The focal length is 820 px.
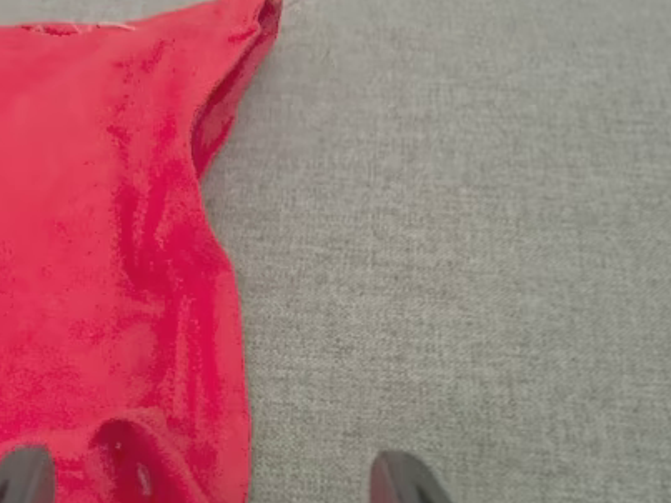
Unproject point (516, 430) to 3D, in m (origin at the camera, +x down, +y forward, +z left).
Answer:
(0.038, 0.177, -0.037)

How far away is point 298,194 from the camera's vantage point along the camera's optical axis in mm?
218

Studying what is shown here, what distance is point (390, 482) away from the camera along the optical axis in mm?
99

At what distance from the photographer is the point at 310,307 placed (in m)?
0.194

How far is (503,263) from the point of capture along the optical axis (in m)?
0.207

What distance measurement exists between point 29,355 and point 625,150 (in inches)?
6.49

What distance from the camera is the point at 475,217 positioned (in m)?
0.217

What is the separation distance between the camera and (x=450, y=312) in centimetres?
19.6

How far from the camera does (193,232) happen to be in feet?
0.628

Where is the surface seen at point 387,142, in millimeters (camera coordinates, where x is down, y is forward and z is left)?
(-29, 235, -13)

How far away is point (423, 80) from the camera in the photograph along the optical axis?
0.256 meters

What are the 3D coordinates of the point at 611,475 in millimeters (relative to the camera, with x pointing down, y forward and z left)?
(46, 172, -55)

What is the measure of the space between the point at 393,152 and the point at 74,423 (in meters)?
0.116

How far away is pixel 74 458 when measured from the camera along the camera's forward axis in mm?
149

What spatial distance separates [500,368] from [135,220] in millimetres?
91

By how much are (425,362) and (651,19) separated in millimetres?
160

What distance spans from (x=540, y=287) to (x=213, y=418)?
3.35 inches

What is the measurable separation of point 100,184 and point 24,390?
0.061 meters
